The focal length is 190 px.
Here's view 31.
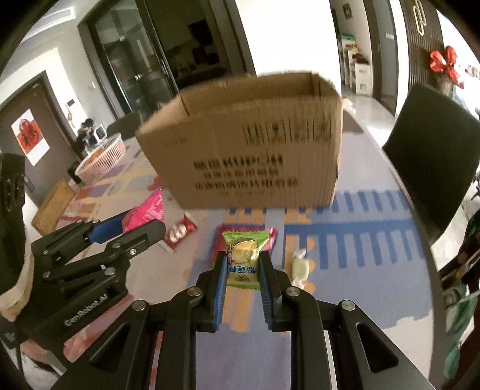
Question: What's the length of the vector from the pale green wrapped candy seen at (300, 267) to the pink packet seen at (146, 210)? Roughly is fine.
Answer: 16 centimeters

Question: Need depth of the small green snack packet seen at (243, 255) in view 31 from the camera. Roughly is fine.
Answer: 12 centimeters

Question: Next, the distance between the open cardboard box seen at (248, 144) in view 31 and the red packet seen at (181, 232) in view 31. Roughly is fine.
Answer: 15 centimeters

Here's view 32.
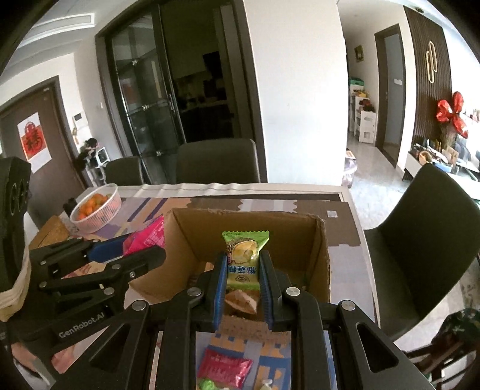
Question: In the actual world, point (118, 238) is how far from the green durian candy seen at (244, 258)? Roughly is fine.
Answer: 12 centimeters

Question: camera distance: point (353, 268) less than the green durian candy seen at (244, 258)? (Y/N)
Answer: N

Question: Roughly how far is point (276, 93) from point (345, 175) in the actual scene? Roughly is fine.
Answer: 108 centimeters

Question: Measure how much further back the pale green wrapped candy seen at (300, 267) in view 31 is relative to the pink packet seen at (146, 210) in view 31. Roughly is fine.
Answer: 5 centimeters

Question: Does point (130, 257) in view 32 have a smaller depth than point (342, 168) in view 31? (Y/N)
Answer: Y

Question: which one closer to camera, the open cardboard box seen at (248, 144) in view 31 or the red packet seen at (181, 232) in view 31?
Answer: the open cardboard box

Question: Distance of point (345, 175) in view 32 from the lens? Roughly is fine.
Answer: 161 centimeters

